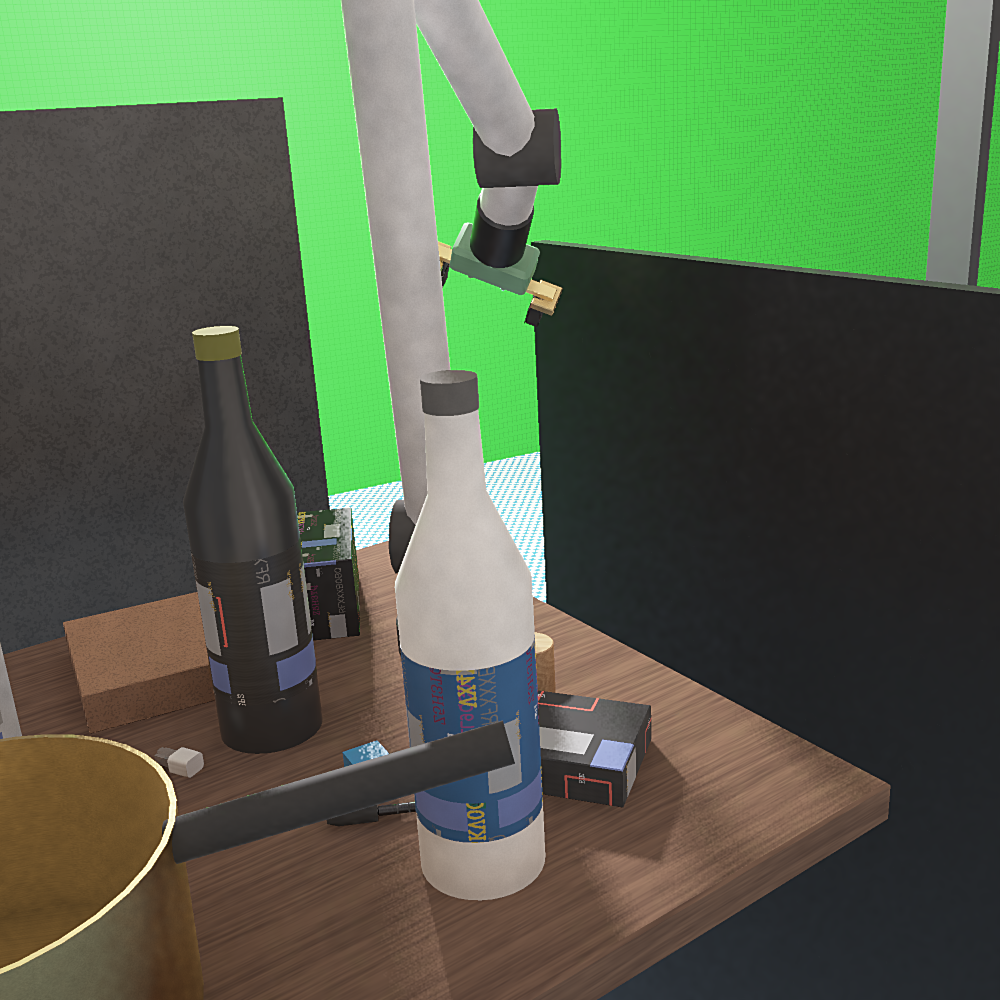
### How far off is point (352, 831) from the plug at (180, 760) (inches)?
It comes to 5.8 in.

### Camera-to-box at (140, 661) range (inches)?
Its depth is about 34.3 in.

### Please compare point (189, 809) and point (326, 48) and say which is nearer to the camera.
Point (189, 809) is in front.

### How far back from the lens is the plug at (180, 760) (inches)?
Depth: 30.3 in.

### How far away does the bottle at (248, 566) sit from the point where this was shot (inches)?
Its depth is about 29.4 in.

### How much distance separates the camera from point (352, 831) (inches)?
That's 27.8 in.

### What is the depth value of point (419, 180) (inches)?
The camera is 29.6 in from point (419, 180).

